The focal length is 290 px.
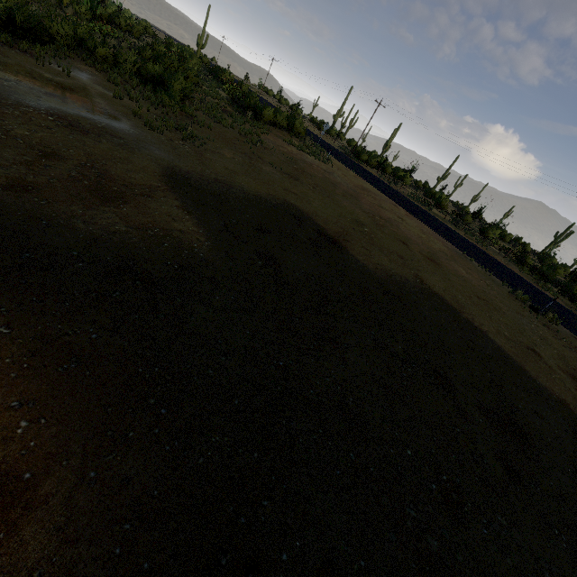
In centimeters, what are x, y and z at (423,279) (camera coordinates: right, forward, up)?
(540, 1155, 34)

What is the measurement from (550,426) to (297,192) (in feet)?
39.3

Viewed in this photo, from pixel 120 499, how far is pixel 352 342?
4.49m

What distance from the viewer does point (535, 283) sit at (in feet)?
82.6

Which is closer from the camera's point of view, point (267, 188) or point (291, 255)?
point (291, 255)

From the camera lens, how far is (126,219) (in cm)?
582

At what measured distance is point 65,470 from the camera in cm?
242

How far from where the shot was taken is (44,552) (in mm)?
2031

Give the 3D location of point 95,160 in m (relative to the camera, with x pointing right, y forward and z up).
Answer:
(-4.88, 7.28, 3.24)

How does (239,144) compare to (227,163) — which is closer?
(227,163)

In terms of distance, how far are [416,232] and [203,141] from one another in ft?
45.1

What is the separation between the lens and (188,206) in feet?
24.2

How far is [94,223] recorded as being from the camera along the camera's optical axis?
207 inches

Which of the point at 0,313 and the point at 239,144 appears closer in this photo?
the point at 0,313

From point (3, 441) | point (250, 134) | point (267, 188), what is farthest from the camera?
point (250, 134)

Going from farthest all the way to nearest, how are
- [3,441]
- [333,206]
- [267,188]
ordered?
[333,206]
[267,188]
[3,441]

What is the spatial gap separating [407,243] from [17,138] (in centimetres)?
1521

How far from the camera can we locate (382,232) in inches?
588

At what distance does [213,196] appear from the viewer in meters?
8.73

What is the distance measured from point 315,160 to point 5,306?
2417cm

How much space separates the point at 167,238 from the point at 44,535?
15.6ft

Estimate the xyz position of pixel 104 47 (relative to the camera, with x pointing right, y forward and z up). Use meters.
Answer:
(-10.91, 17.08, 14.28)

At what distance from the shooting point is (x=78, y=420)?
276 cm
